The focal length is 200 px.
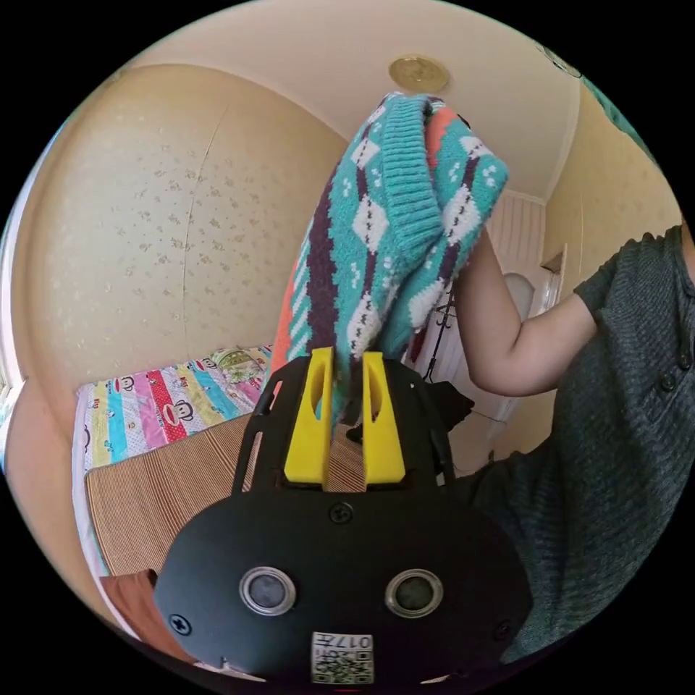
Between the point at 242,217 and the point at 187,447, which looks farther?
the point at 242,217

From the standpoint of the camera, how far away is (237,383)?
3.552 ft

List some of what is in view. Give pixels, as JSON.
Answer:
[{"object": "green sweater", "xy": [392, 218]}, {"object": "striped colourful quilt", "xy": [158, 413]}, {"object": "woven brown mat", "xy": [167, 492]}]

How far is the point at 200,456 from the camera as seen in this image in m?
0.57

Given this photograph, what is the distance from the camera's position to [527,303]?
1805mm

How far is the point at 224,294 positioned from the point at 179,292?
32.0 cm

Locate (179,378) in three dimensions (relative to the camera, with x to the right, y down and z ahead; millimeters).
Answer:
(-1020, 145, 952)

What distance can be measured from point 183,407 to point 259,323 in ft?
3.02

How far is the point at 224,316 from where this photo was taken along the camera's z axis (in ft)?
4.17

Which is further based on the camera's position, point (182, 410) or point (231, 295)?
point (231, 295)

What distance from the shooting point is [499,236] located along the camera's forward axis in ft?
5.82

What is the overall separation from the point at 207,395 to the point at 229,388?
14.1 cm

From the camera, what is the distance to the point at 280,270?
5.021 ft

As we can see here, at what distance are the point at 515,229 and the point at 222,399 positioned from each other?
315.6 cm

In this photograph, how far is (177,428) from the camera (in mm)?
647

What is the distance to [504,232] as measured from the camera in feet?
5.64

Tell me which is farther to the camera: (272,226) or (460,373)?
(460,373)

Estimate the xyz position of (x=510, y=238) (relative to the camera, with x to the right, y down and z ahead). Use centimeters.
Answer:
(185.6, -135.3, 170.5)
